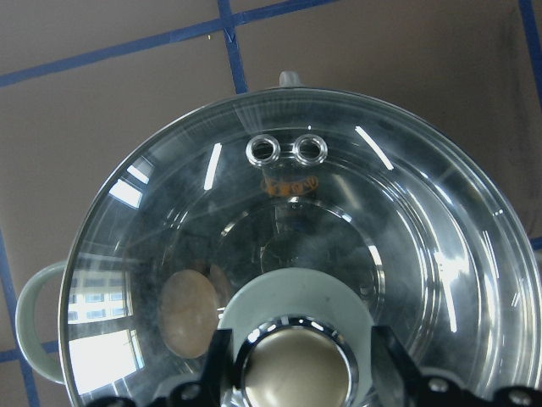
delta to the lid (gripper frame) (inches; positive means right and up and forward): [2.6, 2.1, 1.9]
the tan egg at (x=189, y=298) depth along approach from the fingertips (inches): 2.5
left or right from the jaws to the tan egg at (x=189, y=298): left
